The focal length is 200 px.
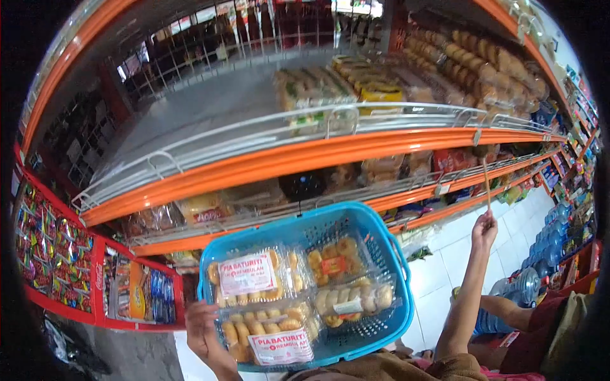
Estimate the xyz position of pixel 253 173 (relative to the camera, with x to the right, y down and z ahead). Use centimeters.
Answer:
(-7.3, -2.9, 24.4)

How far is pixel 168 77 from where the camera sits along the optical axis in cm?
42.7

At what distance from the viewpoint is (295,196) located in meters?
0.376

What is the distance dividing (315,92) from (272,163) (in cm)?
10.3

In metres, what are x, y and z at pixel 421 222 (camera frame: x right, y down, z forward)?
(0.500, 0.116, 0.766)

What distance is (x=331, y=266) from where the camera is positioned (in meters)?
0.425

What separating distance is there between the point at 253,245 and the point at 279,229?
0.239 ft

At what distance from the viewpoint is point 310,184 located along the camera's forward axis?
0.381m

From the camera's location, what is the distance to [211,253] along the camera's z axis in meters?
0.360

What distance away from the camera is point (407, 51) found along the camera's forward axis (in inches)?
15.84

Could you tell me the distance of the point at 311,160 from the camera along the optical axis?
0.253 m

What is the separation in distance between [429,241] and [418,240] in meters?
0.095

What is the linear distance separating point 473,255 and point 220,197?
0.541 metres

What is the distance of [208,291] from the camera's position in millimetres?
319

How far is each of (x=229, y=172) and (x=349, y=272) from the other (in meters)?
0.323

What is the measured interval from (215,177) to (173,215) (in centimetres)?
22.7

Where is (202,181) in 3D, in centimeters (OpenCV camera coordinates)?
(-14.3, -1.9, 23.1)

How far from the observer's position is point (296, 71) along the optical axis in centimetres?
25.2
